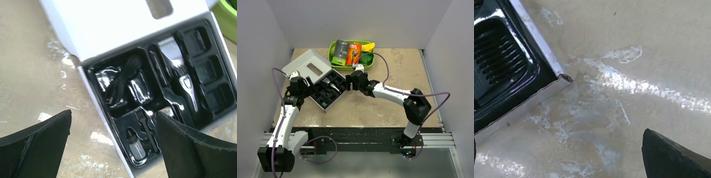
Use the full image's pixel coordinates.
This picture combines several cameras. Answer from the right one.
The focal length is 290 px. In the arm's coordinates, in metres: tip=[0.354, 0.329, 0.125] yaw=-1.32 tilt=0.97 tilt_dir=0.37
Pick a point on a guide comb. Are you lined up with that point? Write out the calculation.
Guide comb: at (490, 60)
Spot straight below the gripper: (579, 132)
Error right in the picture ≈ -0.062 m
Error up in the picture ≈ 0.054 m
Picture right, in the arm's axes = (cos(yaw), sin(yaw)) = (cos(-1.32), sin(-1.32)) = (0.248, -0.969)
Picture up, in the arm's axes = (-sin(yaw), cos(yaw)) = (0.969, 0.248)
Move = error right * picture right + error up * picture up = -0.062 * (0.248, -0.969) + 0.054 * (0.969, 0.248) = (0.037, 0.073) m
Goal = tip + move = (0.354, 0.329) + (0.037, 0.073) = (0.391, 0.402) m
Length of the move = sqrt(0.037^2 + 0.073^2) = 0.082 m
Lined up (within 0.02 m)? 0.082 >= 0.02, so no
